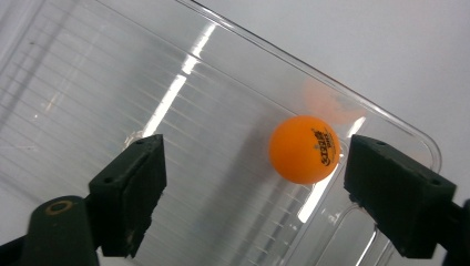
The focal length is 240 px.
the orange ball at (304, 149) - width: 0.041 metres
